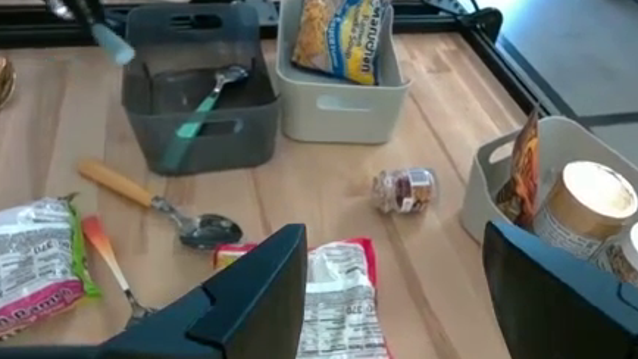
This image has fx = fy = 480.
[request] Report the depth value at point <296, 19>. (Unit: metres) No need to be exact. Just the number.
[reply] 0.60
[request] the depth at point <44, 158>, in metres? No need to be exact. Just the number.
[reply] 0.48
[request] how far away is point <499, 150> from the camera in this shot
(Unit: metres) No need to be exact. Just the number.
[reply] 0.44
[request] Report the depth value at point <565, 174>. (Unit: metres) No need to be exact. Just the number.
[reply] 0.35
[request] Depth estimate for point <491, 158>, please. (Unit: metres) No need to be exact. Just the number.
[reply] 0.43
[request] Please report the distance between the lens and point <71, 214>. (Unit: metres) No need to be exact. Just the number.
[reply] 0.40
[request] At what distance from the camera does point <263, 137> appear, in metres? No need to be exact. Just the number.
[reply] 0.47
